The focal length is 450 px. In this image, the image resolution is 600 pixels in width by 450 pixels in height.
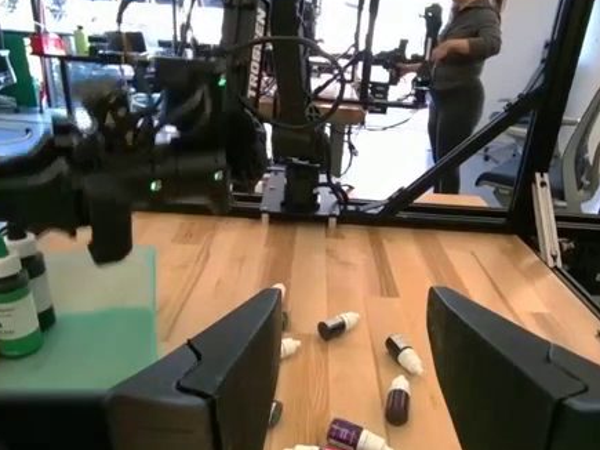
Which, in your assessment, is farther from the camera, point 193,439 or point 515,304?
point 515,304

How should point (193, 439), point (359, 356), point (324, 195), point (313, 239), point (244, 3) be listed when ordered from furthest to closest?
point (324, 195) → point (313, 239) → point (244, 3) → point (359, 356) → point (193, 439)

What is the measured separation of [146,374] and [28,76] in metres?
4.892

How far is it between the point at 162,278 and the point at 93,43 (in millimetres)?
3769

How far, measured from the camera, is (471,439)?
82 millimetres

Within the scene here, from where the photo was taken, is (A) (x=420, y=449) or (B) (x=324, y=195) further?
(B) (x=324, y=195)

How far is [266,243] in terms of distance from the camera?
64.5 cm

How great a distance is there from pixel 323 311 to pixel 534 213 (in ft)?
1.342

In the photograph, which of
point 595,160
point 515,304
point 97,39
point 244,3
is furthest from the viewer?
point 97,39

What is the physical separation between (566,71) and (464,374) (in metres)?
0.686

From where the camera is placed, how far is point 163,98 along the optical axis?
37.9cm

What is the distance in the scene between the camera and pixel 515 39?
3341 mm

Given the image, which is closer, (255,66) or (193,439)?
(193,439)

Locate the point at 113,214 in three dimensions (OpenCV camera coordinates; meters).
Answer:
(-0.129, -0.007, 0.316)

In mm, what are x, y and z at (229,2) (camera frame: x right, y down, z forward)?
(-72, -231, 467)

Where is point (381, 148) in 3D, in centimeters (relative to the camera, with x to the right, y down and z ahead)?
(57.0, -53.3, 311.1)

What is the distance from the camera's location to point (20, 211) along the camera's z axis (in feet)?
1.118

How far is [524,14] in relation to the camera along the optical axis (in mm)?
3285

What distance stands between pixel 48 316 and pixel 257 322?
431 millimetres

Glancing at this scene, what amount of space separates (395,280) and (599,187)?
2.607 m

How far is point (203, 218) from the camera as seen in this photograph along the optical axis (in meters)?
0.717

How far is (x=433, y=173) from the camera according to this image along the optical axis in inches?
27.90

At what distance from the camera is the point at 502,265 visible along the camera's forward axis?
0.620 metres
